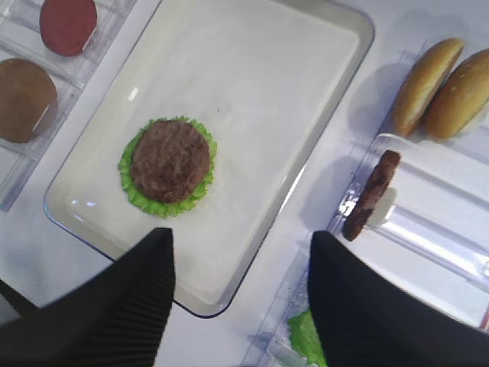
width of the meat patty at x=170, y=164? (in inches) Leave out the unit.
3.3
Along the viewing direction, how far away is the meat patty at x=170, y=164? (in inches) Leave out the unit.
15.8
